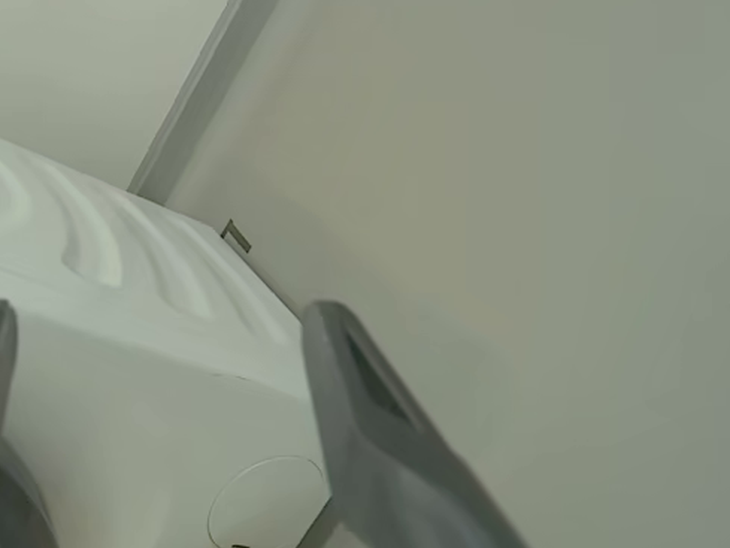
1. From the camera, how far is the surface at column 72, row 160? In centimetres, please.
100.9 cm, roughly.
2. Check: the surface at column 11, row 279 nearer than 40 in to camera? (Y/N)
Y
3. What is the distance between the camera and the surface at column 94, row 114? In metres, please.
Looks like 1.000 m.
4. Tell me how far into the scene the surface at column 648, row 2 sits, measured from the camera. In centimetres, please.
I'd say 64.8 cm.
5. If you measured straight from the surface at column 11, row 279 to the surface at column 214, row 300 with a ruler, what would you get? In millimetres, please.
About 238 mm apart.
